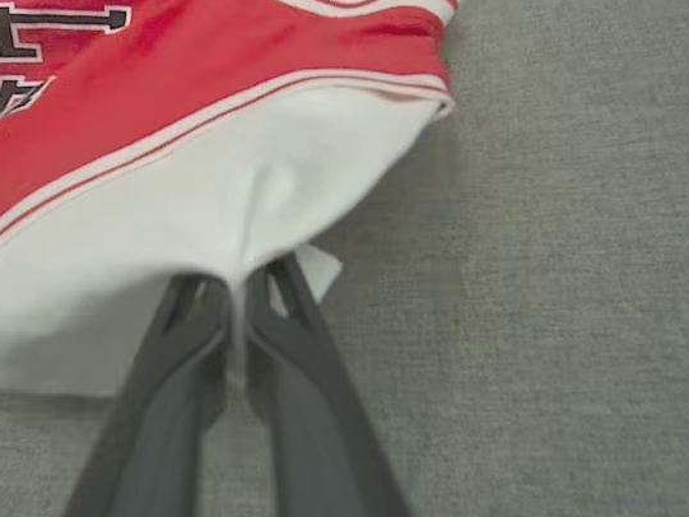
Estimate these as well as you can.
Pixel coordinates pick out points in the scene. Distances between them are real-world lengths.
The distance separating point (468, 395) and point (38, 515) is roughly 12.1 centimeters.
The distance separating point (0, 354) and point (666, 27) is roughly 22.4 centimeters.
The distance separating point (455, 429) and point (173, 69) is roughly 16.0 centimeters.
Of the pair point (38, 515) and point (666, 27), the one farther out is point (666, 27).
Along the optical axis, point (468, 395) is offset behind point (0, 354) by 3.1 centimeters.
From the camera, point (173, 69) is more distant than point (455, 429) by 6.5 centimeters.
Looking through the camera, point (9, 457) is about 17.8 centimeters away.
